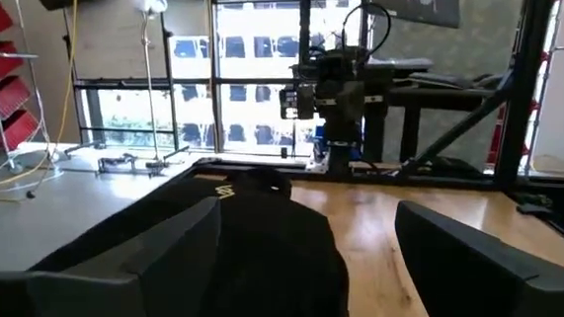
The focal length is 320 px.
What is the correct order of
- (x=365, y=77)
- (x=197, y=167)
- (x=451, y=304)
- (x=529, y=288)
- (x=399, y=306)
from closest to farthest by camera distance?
(x=529, y=288), (x=451, y=304), (x=399, y=306), (x=365, y=77), (x=197, y=167)

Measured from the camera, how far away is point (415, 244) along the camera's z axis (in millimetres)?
92

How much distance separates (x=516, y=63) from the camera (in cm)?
63.8

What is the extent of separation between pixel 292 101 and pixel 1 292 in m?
0.560

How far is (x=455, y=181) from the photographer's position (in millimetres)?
700

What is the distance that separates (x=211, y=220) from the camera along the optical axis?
94 mm

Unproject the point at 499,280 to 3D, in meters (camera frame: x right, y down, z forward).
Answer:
(0.043, 0.024, 0.062)

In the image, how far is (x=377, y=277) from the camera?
1.337 ft

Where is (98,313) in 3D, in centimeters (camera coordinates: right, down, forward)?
(-2.6, 2.2, 4.5)

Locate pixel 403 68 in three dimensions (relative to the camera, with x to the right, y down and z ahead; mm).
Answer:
(485, -359, 1276)

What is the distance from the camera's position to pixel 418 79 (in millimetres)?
1200

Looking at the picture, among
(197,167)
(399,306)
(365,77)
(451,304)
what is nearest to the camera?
(451,304)

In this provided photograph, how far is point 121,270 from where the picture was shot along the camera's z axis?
0.059 metres

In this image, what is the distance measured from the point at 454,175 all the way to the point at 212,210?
781 mm

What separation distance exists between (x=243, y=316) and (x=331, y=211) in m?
0.367

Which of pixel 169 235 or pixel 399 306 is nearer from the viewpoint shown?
pixel 169 235

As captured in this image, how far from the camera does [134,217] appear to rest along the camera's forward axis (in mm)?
362

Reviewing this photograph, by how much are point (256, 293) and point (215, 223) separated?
0.196 m

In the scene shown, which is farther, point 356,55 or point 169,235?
point 356,55

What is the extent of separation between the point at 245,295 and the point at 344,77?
0.425m

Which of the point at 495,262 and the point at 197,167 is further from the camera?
the point at 197,167

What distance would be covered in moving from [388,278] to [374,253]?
6.0 centimetres

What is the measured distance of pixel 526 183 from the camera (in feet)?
2.269
